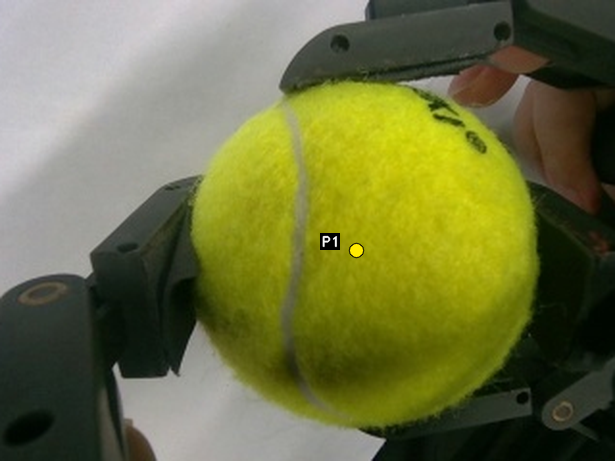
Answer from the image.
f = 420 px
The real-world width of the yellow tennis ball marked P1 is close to 5.9 cm.
